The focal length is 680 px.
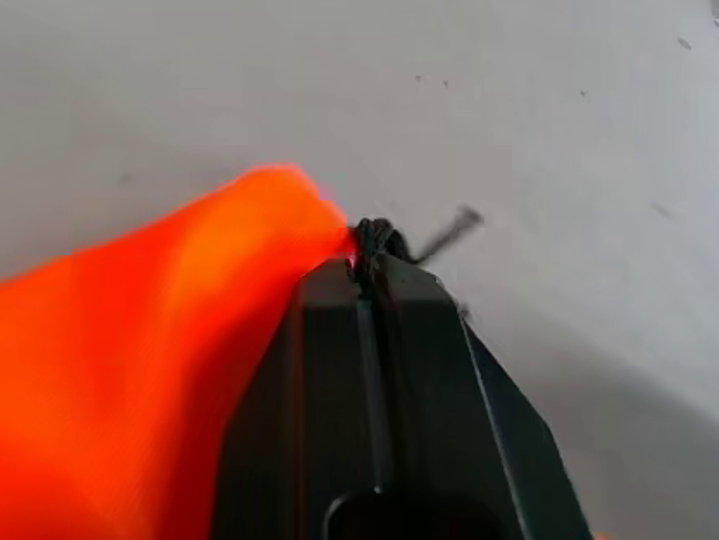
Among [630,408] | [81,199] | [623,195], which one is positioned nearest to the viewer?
[81,199]

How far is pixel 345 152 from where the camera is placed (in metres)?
0.18

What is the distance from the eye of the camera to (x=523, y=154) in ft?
0.76

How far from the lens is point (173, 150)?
0.15 meters

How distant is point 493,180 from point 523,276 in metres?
0.04

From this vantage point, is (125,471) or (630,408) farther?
(630,408)

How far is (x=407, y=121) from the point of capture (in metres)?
0.21

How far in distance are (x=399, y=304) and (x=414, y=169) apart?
123mm

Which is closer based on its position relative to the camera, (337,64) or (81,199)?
(81,199)

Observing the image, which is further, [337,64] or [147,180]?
[337,64]

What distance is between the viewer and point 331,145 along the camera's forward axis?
181 mm

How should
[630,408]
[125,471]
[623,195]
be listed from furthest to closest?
[623,195], [630,408], [125,471]

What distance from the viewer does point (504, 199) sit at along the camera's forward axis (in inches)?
8.16

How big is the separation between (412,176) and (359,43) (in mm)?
60

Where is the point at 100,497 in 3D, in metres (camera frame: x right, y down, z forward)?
(-0.030, 0.026, 0.077)

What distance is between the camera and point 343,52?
0.21m

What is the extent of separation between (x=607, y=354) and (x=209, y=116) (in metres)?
0.12

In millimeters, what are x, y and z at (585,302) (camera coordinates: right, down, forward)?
(62, 9, 195)

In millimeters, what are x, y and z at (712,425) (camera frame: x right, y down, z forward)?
(92, 41, 190)

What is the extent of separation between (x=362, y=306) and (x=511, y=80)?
0.20 meters

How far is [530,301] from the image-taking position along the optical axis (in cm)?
18.3

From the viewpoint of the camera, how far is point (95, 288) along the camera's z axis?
9.5 centimetres
